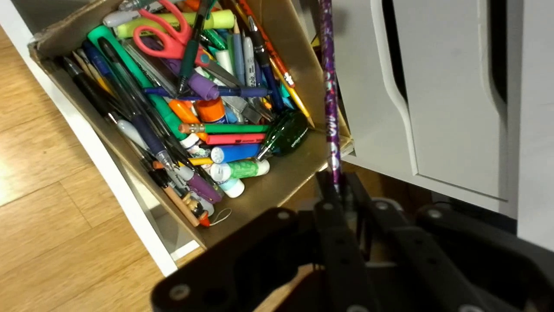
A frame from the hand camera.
- depth of the spot at pixel x=470, y=58
- The spot at pixel x=470, y=58 sits about 0.276 m away.
- Estimate depth: the spot at pixel x=289, y=82.
- 0.367 m from the camera.
- From where the camera is, is the box at x=255, y=195 the more distant one compared to the spot at pixel x=334, y=199?
- yes
- So how far away from us is the spot at pixel x=305, y=130 in this picture?
- The spot at pixel x=305, y=130 sits about 0.396 m away.
- So is the spot at pixel x=385, y=82 further from the camera than 0.77 m, would you say?
- no
- Is the spot at pixel x=122, y=121 at less than 0.5 m from the camera?
- yes
- what is distance of the spot at pixel x=472, y=14 to the camera
- The spot at pixel x=472, y=14 sits about 0.256 m away.
- Can you measure the spot at pixel x=472, y=14 to the spot at pixel x=470, y=58?
- ~0.037 m
